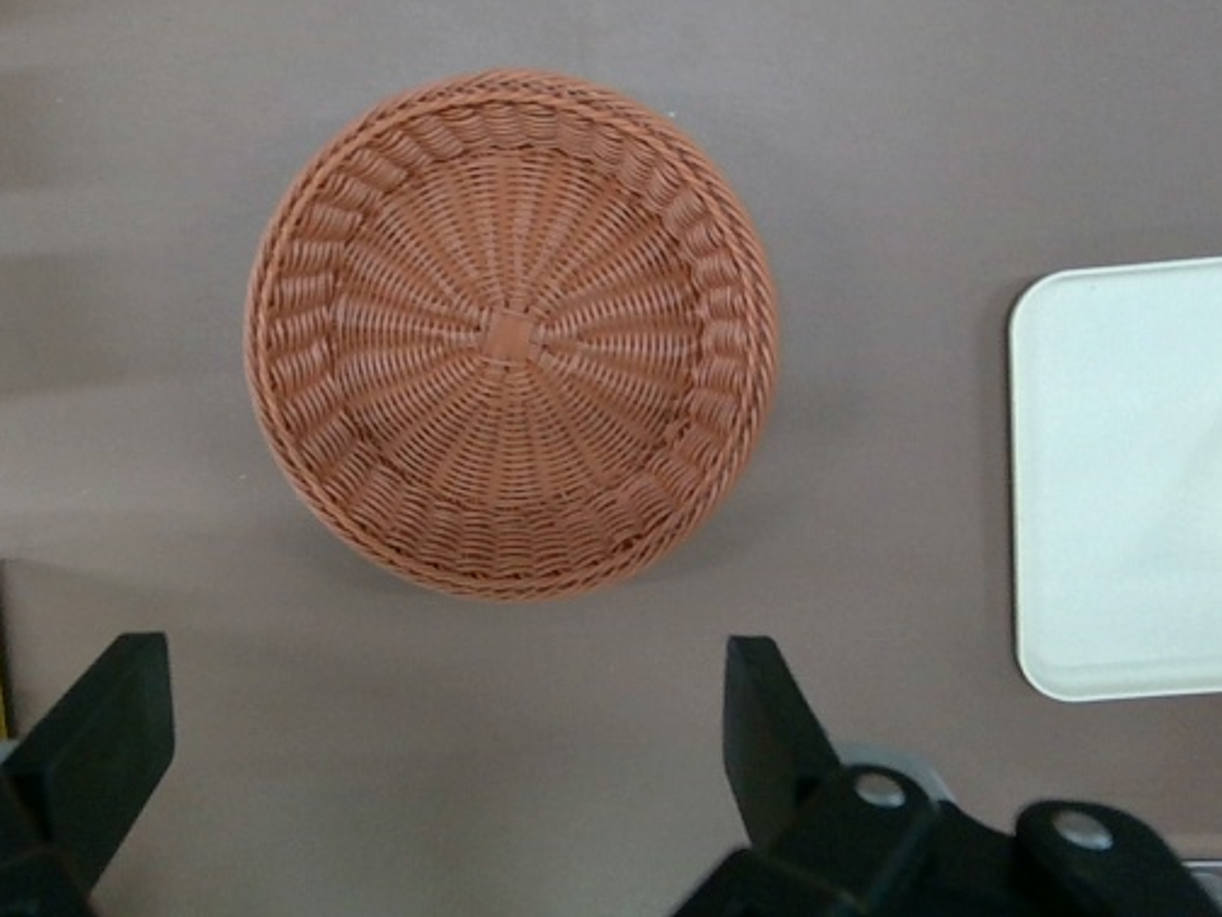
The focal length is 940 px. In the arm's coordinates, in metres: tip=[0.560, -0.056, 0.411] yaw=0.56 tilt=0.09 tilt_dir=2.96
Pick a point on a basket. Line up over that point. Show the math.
Basket: pixel (512, 338)
Where the gripper would land: (544, 363)
Error right in the picture ~ -0.019 m
Error up in the picture ~ 0.015 m
Picture right, in the arm's axes = (cos(yaw), sin(yaw)) = (cos(0.56), sin(0.56)) = (0.847, 0.531)
Picture up, in the arm's axes = (-sin(yaw), cos(yaw)) = (-0.531, 0.847)
Move = error right * picture right + error up * picture up = -0.019 * (0.847, 0.531) + 0.015 * (-0.531, 0.847) = (-0.024, 0.003) m
Target = tip + move = (0.560, -0.056) + (-0.024, 0.003) = (0.536, -0.053) m
Distance to move = sqrt((-0.024)**2 + 0.003**2) = 0.024 m
Already lined up (within 0.02 m)? 0.024 >= 0.02, so no
